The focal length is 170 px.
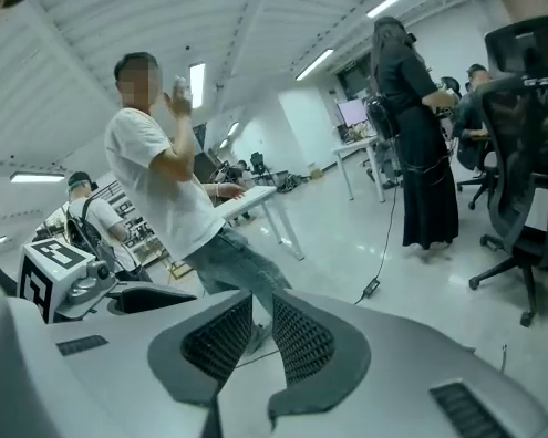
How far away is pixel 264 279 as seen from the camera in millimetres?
755

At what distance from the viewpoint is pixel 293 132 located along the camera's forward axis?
3.913 m

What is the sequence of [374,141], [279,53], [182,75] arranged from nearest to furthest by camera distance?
[374,141]
[182,75]
[279,53]

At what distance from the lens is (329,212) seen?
2.256 meters

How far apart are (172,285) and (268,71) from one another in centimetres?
466.8

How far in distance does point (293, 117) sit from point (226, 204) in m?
3.429

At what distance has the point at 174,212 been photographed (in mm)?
580

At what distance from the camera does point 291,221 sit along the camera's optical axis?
2.542 meters

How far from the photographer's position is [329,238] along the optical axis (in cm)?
176.2

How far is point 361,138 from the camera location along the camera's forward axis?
175.9 cm

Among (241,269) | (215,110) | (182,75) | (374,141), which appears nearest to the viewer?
(241,269)

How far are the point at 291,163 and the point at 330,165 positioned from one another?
3.593 feet

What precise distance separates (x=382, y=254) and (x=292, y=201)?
223.9 cm

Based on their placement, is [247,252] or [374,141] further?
[374,141]

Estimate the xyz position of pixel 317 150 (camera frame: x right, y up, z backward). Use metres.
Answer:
(1.182, 1.824, -4.262)

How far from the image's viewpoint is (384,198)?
1854mm

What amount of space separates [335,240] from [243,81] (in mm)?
3760

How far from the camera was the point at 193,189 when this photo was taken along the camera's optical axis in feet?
2.058

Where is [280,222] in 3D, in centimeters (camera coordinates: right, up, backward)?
(10.7, -6.3, -267.9)

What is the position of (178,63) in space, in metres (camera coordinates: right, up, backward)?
(-1.339, 2.222, -1.614)

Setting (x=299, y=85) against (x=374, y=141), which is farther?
(x=299, y=85)

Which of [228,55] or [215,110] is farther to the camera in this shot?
[215,110]

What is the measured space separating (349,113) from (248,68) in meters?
2.277
